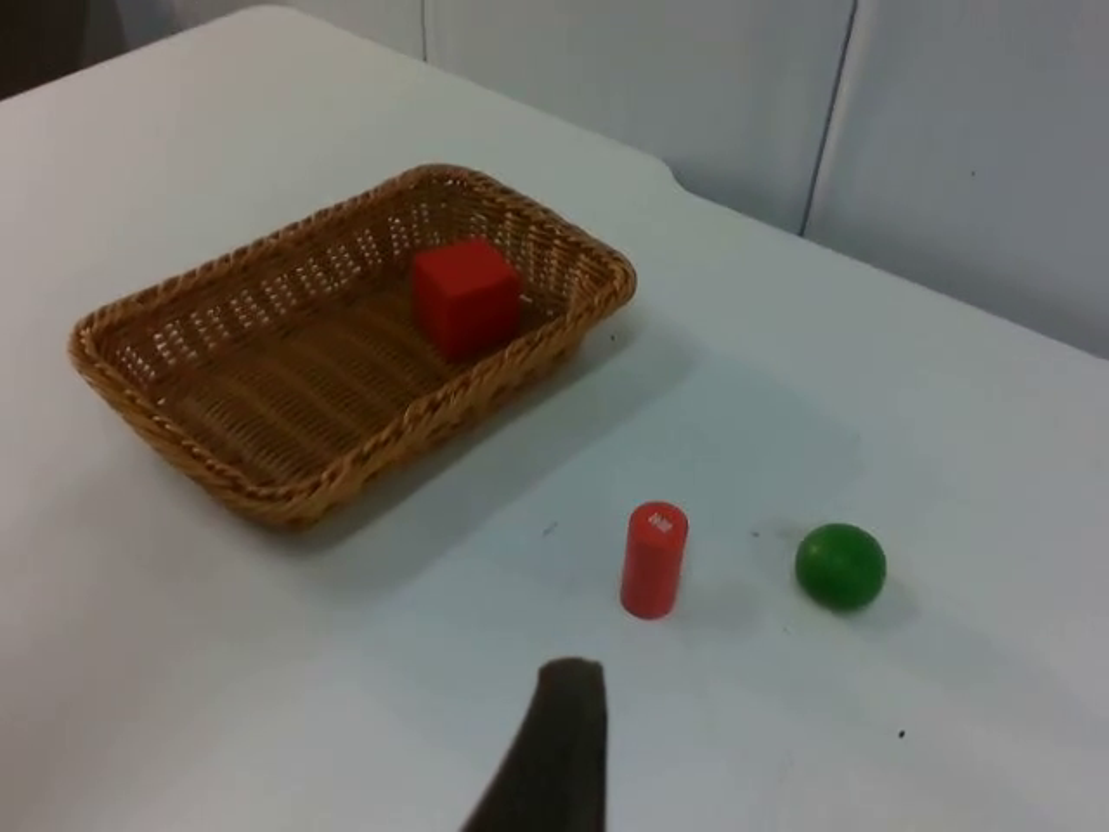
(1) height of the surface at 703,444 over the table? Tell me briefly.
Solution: Relative to the table, the height of the surface at 703,444 is 0 mm.
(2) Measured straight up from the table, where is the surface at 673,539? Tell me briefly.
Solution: Relative to the table, the height of the surface at 673,539 is 61 mm.
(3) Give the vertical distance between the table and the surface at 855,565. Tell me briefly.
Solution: Measured up from the table, the surface at 855,565 is at 36 mm.
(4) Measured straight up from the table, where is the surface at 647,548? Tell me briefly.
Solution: Measured up from the table, the surface at 647,548 is at 58 mm.
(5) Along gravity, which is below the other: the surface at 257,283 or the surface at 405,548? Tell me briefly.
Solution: Of the surface at 257,283 and the surface at 405,548, the surface at 405,548 is lower.
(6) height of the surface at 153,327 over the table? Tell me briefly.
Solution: Measured up from the table, the surface at 153,327 is at 53 mm.
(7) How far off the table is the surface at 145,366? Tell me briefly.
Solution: The surface at 145,366 is 35 mm above the table.
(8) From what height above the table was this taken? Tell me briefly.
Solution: The lens's height over the table is 439 mm.
